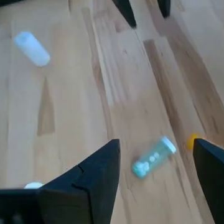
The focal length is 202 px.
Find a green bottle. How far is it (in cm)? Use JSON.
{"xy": [153, 157], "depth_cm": 28.2}
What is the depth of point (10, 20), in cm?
44.3
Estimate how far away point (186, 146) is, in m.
0.290
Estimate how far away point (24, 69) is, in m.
0.383
